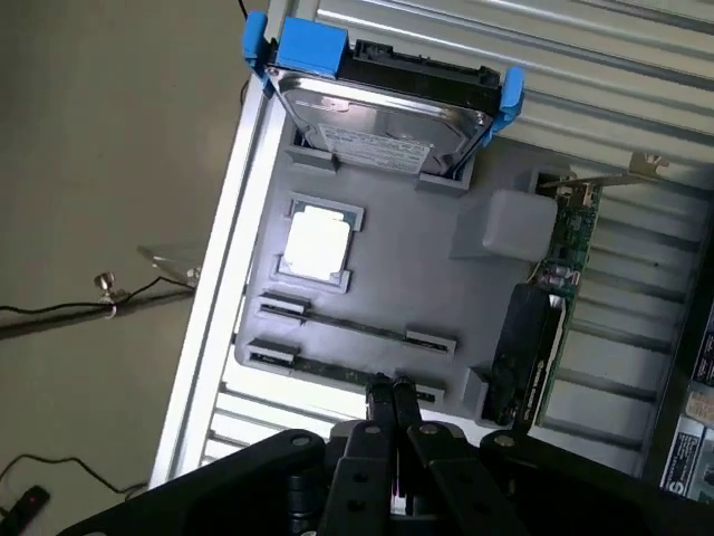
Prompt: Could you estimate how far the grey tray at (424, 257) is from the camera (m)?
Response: The distance from the camera to the grey tray at (424, 257) is 0.326 m.

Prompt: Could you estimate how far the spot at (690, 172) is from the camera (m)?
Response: The distance from the camera to the spot at (690, 172) is 0.325 m.

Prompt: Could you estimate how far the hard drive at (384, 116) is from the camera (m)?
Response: The distance from the camera to the hard drive at (384, 116) is 0.197 m.

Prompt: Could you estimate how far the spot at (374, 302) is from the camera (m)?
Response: The distance from the camera to the spot at (374, 302) is 0.329 m.

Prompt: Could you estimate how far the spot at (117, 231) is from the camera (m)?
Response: The distance from the camera to the spot at (117, 231) is 1.236 m.

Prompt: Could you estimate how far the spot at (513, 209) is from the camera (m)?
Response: The distance from the camera to the spot at (513, 209) is 0.189 m.

